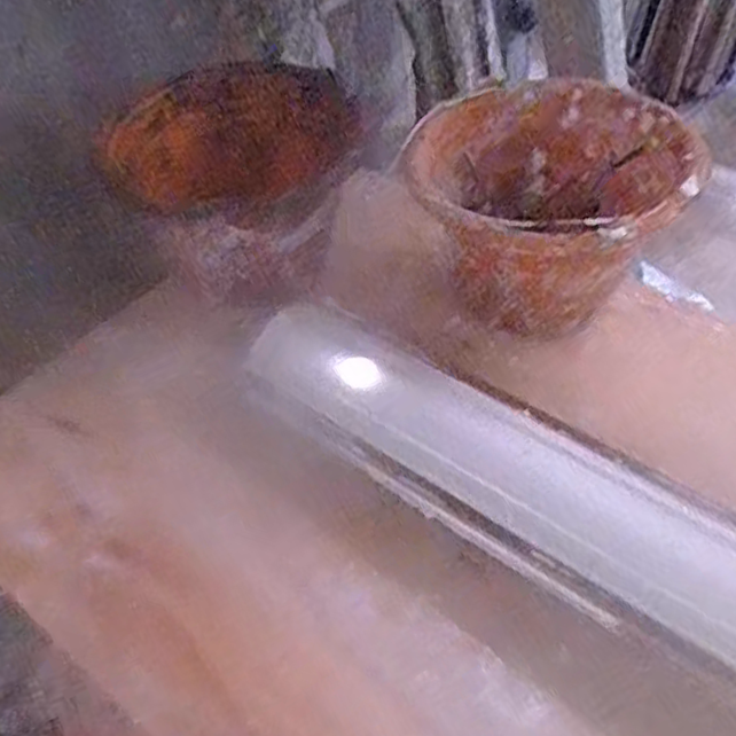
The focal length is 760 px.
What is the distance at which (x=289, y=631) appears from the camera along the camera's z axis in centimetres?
54.4

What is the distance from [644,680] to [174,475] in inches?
15.30

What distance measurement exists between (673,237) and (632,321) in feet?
4.757

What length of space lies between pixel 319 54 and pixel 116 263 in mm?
343

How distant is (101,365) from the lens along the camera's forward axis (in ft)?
2.355

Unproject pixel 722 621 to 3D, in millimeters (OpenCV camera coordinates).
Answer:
(230, 165, 489)

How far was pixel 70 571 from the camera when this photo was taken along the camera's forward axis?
1.920ft

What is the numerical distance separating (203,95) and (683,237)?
1.625 meters

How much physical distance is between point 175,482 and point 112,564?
0.269 feet

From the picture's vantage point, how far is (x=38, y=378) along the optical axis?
2.375ft

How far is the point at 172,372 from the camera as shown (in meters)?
0.691

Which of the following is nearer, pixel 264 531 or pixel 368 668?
pixel 368 668

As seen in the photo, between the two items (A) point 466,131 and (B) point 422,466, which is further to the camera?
(A) point 466,131

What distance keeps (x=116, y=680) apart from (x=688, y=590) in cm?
39.9

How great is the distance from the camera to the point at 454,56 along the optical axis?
91.0cm

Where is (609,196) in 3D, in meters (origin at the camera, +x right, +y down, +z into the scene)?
(0.237, -0.168, 0.748)

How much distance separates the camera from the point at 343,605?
1.819 feet

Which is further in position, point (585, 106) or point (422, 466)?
point (585, 106)

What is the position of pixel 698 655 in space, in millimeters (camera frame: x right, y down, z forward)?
(212, 184, 482)

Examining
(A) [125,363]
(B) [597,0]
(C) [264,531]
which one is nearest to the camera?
(C) [264,531]

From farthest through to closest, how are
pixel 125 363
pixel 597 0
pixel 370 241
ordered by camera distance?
pixel 597 0, pixel 370 241, pixel 125 363

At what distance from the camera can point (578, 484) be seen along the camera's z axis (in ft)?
1.848

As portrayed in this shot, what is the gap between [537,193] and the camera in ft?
2.623
